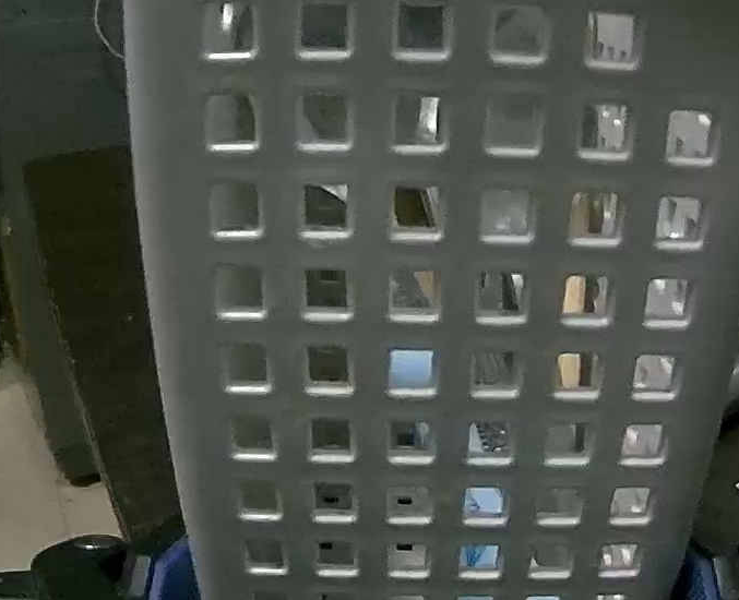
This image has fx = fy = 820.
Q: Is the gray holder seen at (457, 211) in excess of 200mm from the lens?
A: No.
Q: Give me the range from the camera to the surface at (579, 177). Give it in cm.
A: Somewhere near 8.2cm.
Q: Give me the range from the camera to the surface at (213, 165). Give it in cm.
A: I'd say 8.4cm.
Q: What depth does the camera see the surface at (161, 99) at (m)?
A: About 0.081m from the camera.
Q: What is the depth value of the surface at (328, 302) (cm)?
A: It's about 9.1cm away.
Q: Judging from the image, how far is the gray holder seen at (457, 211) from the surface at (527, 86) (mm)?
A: ~15mm
